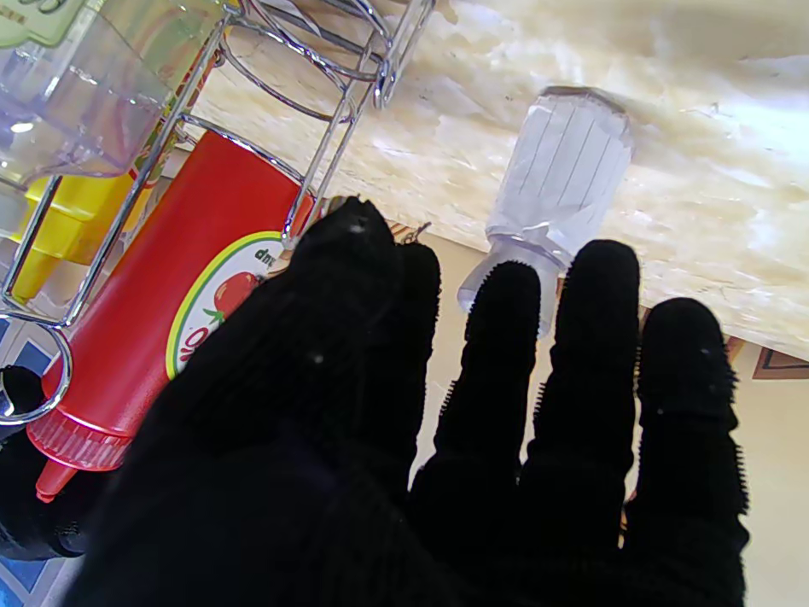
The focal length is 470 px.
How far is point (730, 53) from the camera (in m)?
0.129
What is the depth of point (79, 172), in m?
0.129
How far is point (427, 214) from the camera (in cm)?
41.3
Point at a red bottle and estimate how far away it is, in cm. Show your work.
Pixel: (119, 335)
Edges: (41, 498), (264, 161)
Apparent size = √((264 - 41)² + (498 - 161)²) = 404 px
Physical size ≈ 15.3 cm
Depth = focal length × physical size / apparent size = 470 × 15.3 / 404 = 17.8 cm
